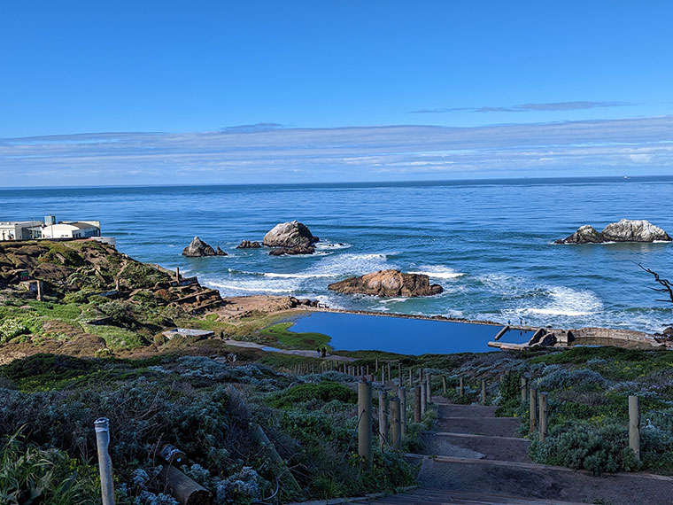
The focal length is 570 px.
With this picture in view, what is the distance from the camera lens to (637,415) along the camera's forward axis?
8.17m

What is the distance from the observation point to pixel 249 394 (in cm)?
1638

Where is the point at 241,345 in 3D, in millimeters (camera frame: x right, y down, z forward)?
(-6058, 5928, 36880)

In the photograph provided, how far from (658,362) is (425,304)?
1216 inches

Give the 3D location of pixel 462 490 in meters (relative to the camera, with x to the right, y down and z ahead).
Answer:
(1.74, 3.28, 7.80)

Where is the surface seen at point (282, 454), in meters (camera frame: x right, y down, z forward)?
(-0.63, 2.40, 6.85)

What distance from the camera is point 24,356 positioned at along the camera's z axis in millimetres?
27691

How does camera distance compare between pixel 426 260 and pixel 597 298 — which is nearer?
pixel 597 298

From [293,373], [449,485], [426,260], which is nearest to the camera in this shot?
[449,485]

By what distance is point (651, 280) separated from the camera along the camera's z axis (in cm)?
5312

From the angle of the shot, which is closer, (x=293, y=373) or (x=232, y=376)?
(x=232, y=376)

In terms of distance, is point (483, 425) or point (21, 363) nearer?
point (483, 425)

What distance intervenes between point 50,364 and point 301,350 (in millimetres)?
16101

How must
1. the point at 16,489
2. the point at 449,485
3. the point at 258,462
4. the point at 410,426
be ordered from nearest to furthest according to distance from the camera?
the point at 16,489
the point at 258,462
the point at 449,485
the point at 410,426

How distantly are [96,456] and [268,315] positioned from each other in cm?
4139

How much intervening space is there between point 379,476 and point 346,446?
63cm

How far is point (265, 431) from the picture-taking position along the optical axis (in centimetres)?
722

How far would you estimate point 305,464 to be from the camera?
22.4 ft

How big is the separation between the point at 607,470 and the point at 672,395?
17.8 ft

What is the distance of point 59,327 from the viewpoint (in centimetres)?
3531

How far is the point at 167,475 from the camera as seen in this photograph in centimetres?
557

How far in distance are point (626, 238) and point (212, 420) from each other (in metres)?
78.9

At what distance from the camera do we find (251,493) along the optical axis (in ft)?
18.1
